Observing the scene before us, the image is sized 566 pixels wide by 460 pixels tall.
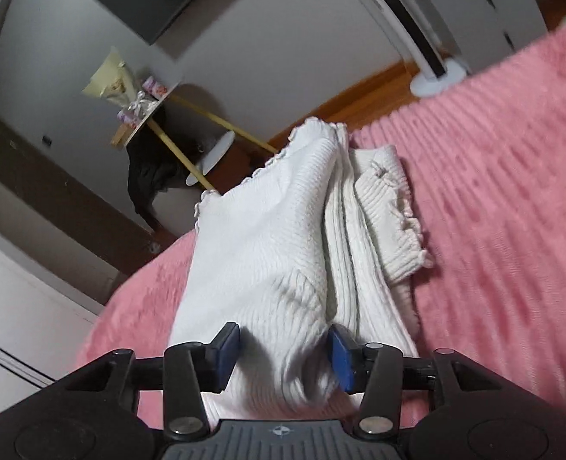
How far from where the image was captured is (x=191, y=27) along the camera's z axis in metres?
1.419

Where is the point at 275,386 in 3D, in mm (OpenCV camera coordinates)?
(-3, 60, 115)

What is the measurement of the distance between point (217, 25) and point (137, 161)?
916mm

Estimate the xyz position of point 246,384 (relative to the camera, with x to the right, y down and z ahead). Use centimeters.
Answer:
(-1.5, 6.2, 12.0)

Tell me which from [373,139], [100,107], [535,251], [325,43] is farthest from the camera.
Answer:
[100,107]

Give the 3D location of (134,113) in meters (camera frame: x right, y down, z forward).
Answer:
(-0.745, -0.601, 1.443)

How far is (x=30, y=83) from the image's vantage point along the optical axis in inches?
62.11

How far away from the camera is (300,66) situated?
5.048 feet

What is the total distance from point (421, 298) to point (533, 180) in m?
0.090

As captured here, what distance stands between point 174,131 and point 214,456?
2.040 metres

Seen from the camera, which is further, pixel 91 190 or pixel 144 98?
pixel 91 190

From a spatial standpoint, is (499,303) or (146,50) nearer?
(499,303)

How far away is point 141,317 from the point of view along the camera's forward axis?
0.407 meters

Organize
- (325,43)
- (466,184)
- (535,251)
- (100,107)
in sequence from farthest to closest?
(100,107)
(325,43)
(466,184)
(535,251)

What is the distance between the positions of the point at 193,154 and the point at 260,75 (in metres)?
0.599

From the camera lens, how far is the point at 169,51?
1.524 metres

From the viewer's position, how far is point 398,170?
186 mm

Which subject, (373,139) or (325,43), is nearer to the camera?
(373,139)

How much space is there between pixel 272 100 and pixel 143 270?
56.35 inches

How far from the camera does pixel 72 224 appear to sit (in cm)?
259.1

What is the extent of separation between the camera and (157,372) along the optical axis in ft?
0.273

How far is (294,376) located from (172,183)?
1.825 m

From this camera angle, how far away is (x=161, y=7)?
1.249 m
